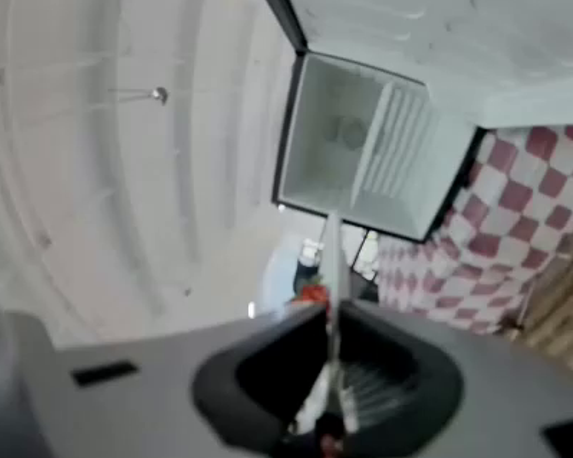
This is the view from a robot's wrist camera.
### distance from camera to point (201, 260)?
4.128 m.

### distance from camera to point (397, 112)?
0.534 m.

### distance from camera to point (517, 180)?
0.270 m.

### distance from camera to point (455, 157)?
0.391 m.

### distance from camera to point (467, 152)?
0.368 m.

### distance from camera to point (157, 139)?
2.689 m.

